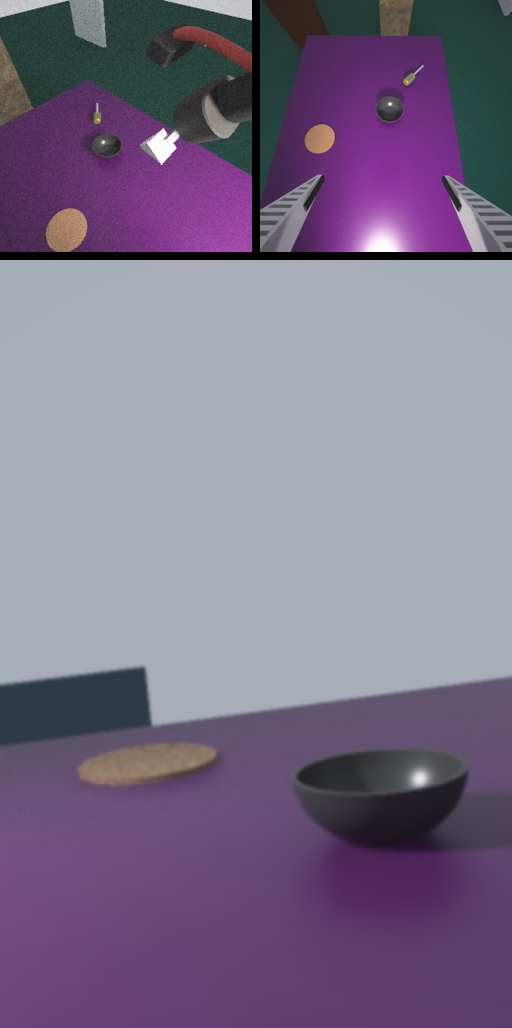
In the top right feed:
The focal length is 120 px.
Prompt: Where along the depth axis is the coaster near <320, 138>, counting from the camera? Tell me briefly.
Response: 0.358 meters.

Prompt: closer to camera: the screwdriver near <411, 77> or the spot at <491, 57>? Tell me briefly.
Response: Looks like the screwdriver near <411, 77>.

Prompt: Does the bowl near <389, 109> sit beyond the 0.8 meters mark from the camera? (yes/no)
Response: no

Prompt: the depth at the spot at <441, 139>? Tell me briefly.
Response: Roughly 0.359 meters.

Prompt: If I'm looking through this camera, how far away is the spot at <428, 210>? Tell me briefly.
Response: Estimated at 0.306 meters.

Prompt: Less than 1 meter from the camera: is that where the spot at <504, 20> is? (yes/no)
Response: no

